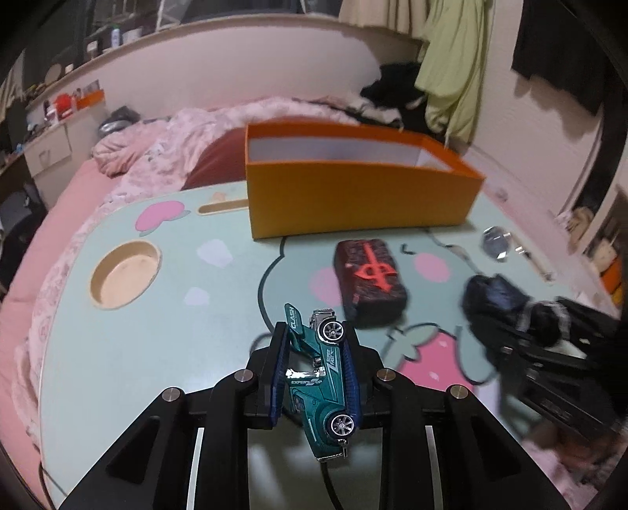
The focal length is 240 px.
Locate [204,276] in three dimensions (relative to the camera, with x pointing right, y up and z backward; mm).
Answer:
(-79, -6, -164)

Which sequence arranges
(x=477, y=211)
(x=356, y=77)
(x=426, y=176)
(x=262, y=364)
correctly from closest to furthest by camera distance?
(x=262, y=364)
(x=426, y=176)
(x=477, y=211)
(x=356, y=77)

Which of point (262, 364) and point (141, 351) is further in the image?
point (141, 351)

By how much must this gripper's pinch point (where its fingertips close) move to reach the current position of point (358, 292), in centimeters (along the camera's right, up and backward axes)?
(2.6, 2.1, -0.3)

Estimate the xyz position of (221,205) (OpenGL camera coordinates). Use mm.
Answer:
(-92, 62, -224)

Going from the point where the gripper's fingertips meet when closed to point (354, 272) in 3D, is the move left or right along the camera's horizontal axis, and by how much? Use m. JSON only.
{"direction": "right", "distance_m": 0.024}

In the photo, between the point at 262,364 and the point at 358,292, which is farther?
the point at 358,292

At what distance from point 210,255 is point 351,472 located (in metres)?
0.174

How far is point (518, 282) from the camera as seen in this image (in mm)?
189

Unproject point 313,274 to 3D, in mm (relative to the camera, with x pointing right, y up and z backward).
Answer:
(0, -5, -174)

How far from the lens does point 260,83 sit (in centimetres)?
97.9

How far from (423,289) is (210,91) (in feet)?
4.449

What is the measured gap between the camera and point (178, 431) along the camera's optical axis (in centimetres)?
5.0

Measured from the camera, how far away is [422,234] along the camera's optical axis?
220 millimetres

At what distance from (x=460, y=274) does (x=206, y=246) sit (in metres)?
0.220

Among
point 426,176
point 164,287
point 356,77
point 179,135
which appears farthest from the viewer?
point 356,77

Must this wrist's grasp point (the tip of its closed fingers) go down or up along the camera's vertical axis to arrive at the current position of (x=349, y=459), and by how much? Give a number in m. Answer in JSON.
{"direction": "down", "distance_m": 0.061}

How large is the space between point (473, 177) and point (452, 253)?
0.264 ft

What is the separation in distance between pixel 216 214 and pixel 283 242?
0.077 m

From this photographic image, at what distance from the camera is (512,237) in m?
0.250

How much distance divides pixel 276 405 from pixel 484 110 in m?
1.208

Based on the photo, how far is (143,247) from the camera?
18.1 centimetres

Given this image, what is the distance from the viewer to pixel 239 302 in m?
0.152

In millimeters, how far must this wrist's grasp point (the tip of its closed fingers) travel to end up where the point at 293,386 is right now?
41

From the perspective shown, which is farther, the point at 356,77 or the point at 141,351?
the point at 356,77

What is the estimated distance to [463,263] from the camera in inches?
7.84

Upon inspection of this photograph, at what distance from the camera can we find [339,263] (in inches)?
6.13
